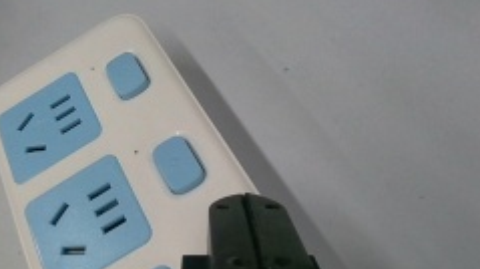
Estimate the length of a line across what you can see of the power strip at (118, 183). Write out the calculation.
Actual span ≈ 7.0 cm
Edges: (23, 248), (211, 122)
Span in the image = sqrt((211 - 23)^2 + (248 - 122)^2) = 226 px
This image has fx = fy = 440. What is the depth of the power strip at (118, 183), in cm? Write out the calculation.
Depth = focal length * actual span / span in the image = 440 * 7.0 / 226 = 13.6 cm
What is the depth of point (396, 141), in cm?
14.5
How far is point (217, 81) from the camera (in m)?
0.176
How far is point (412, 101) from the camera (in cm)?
14.9
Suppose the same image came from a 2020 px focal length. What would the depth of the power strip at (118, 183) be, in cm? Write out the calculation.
Depth = focal length * actual span / span in the image = 2020 * 7.0 / 226 = 62.6 cm
